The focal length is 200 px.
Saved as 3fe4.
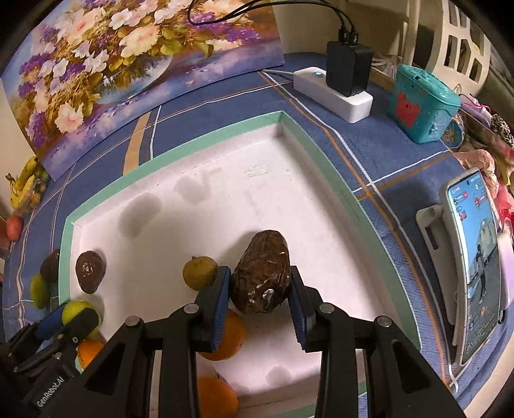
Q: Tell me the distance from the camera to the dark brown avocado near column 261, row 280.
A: Approximately 0.10m.
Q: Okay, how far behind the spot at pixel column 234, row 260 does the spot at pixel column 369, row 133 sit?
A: Approximately 0.04m.
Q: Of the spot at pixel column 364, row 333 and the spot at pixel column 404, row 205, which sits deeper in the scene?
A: The spot at pixel column 404, row 205.
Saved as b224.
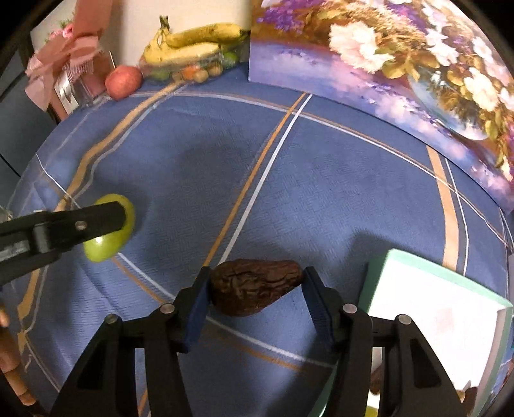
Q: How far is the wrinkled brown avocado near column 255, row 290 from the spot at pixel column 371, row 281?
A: Approximately 0.08m.
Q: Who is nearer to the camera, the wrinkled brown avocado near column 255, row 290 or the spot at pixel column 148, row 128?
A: The wrinkled brown avocado near column 255, row 290.
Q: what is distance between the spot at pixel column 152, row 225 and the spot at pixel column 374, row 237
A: Approximately 0.18m.
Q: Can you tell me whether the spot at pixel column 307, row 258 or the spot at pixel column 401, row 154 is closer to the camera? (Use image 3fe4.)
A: The spot at pixel column 307, row 258.
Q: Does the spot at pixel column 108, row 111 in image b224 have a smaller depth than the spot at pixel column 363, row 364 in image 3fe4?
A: No.
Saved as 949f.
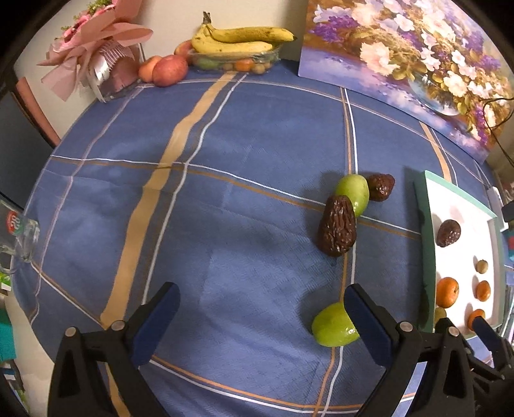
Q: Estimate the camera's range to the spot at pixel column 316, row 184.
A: Approximately 0.21m.
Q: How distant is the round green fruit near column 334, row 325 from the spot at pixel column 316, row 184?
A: Approximately 0.15m.
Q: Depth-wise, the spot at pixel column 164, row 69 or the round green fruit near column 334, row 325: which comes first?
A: The round green fruit near column 334, row 325.
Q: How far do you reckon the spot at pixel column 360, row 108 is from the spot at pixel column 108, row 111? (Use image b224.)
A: Approximately 0.43m.
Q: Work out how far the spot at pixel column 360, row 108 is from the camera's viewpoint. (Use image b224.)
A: Approximately 0.22m.
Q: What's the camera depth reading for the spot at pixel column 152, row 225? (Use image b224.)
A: Approximately 0.15m.
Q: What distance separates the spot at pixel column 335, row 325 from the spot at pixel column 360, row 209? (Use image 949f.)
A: Approximately 0.11m.
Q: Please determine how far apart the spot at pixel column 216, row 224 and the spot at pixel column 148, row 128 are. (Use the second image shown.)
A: Approximately 0.17m.
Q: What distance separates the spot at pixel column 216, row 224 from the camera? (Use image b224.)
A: Approximately 0.15m.
